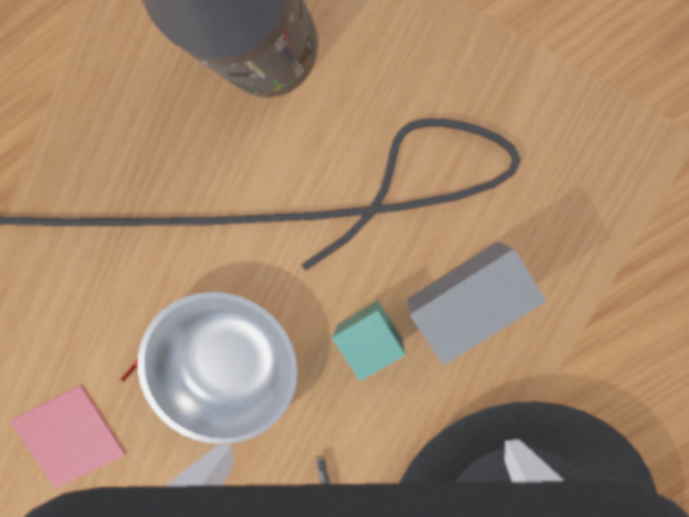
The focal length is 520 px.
viewer distance to the block at <368, 341> (centimeters): 29
the tile at <67, 437> depth (centimeters): 34
the bottle at <229, 6> camera distance (centimeters): 20
Euclidean distance the surface at <34, 489> to the surface at <399, 422> (centimeters): 24
further back: the surface at <78, 339> or the surface at <567, 43>: surface at <78, 339>
the surface at <116, 230> vs the surface at <450, 310> farther: surface at <116, 230>
